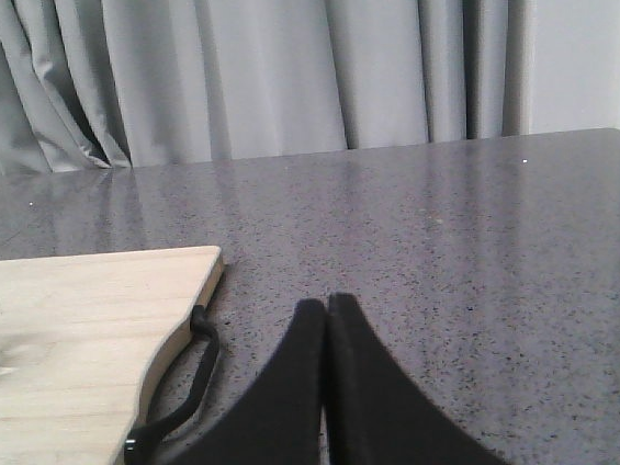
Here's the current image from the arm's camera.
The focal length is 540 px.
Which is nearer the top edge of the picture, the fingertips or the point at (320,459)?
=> The fingertips.
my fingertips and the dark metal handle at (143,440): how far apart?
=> 15.5 centimetres.
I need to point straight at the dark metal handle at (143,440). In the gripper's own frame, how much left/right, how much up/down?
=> 7.9 centimetres left, then 10.8 centimetres down.
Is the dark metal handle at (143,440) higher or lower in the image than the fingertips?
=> Lower.
